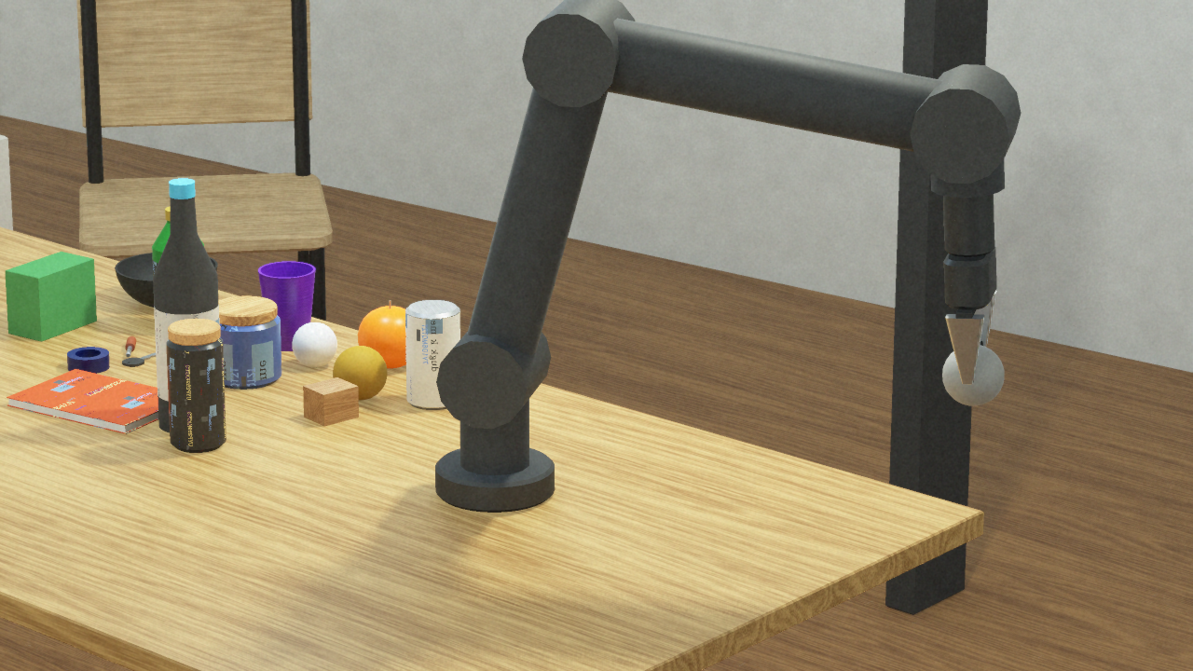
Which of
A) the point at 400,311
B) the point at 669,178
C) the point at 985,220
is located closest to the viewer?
the point at 985,220

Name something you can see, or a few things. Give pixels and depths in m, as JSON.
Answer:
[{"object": "ball", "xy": [314, 345], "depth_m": 4.157}, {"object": "jar", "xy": [196, 386], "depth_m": 3.860}]

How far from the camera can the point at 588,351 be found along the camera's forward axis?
21.813ft

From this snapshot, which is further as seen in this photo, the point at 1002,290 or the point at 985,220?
the point at 1002,290

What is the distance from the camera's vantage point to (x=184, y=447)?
3.886 m

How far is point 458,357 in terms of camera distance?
3672mm

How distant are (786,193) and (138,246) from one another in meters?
1.740

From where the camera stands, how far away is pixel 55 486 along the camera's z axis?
3785 mm

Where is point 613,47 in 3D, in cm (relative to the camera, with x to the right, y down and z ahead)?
(1.8, -30.5, 352.5)

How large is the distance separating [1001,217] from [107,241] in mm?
1918

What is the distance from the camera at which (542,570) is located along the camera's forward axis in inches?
139.75

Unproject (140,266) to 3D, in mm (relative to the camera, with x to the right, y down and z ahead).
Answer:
(-614, -93, 4479)

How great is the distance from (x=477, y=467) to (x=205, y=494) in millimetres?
313

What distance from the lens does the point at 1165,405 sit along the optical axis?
6348 mm

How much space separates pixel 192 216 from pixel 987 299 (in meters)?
0.964

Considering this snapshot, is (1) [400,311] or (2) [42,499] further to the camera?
(1) [400,311]

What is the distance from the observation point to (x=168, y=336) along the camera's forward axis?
3.869 meters

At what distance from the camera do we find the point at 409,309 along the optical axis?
4017 millimetres
